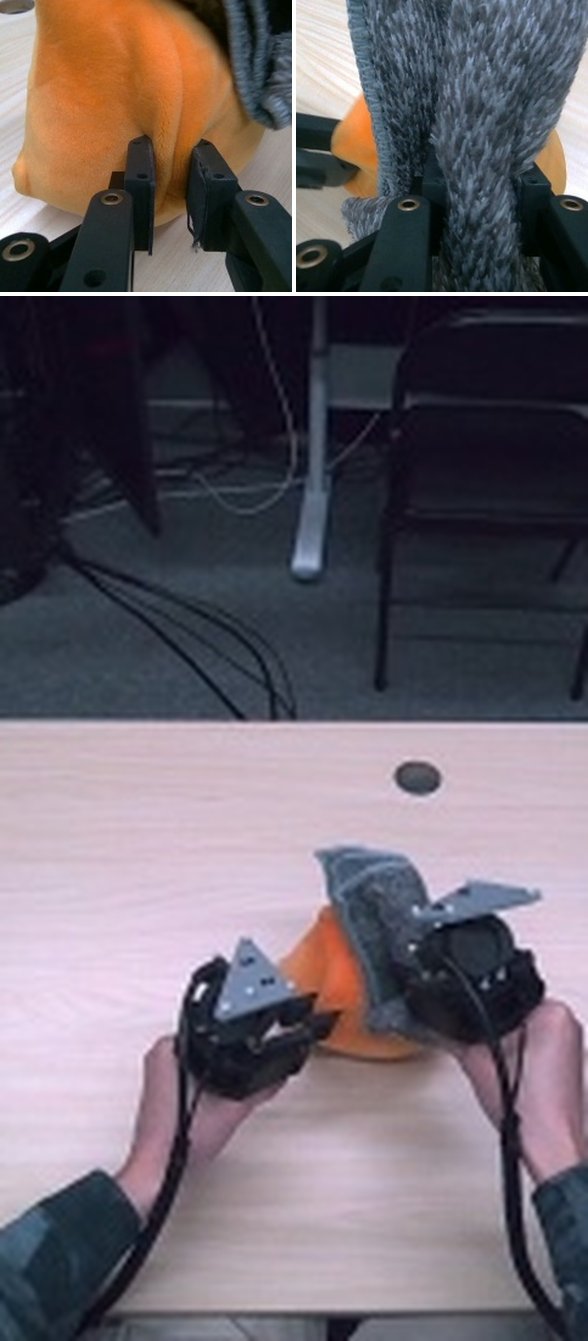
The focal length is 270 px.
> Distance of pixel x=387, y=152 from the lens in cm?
about 9.9cm
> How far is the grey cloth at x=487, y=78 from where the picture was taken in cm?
about 6.9cm
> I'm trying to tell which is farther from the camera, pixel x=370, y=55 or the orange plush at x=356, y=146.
the orange plush at x=356, y=146
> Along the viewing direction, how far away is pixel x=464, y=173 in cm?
about 7.2cm
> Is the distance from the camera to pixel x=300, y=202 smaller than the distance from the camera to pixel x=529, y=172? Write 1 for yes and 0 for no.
0
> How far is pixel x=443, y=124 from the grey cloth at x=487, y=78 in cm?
about 1.8cm
